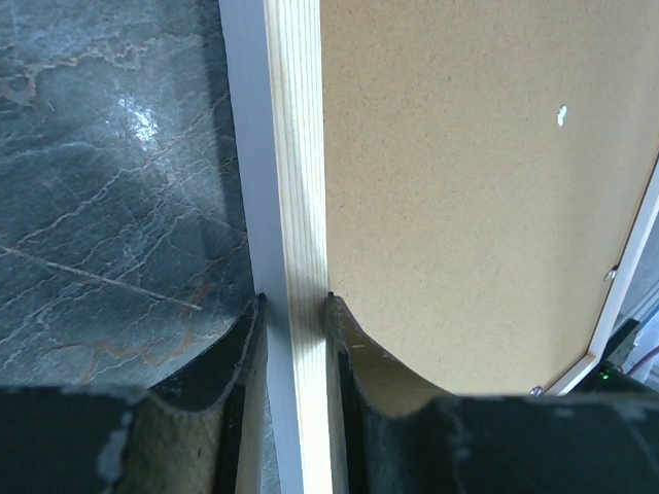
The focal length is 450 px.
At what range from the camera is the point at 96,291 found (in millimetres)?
113

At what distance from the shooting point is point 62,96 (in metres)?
0.092

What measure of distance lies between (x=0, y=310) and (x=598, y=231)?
34.5 centimetres

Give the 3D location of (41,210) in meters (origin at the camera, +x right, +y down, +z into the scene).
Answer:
(-0.066, -0.008, 0.097)

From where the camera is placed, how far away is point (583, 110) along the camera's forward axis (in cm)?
23.7

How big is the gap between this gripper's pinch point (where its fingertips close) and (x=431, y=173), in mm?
74

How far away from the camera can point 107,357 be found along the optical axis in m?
0.122

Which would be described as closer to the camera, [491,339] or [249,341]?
[249,341]

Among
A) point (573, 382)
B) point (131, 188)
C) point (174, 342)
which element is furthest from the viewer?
point (573, 382)

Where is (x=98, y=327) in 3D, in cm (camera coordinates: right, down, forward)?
(-6.3, 2.2, 11.7)

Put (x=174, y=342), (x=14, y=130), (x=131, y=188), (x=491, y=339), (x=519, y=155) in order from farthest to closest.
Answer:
(x=491, y=339)
(x=519, y=155)
(x=174, y=342)
(x=131, y=188)
(x=14, y=130)

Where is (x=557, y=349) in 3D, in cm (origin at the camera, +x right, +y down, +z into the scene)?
(18.1, 8.2, 36.4)

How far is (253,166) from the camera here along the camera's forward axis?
0.121 m

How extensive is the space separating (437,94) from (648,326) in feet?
2.109

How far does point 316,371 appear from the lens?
0.084 metres

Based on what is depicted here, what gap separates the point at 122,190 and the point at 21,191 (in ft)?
0.071

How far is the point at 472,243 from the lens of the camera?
8.44 inches

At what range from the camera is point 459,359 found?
0.835 ft

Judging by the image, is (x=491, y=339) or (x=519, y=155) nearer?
(x=519, y=155)

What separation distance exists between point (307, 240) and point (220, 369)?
54 mm

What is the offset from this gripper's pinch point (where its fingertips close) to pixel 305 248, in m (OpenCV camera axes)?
(0.004, -0.018, -0.018)

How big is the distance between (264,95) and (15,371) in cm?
9.3

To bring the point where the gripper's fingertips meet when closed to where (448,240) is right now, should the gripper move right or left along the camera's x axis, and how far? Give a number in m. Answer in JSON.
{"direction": "right", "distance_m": 0.063}

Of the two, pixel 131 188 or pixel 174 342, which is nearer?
pixel 131 188

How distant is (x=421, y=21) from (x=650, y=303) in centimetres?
58.9

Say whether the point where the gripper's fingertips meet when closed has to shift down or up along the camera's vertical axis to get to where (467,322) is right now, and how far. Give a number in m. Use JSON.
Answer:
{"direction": "down", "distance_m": 0.022}

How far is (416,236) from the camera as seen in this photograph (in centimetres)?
18.4
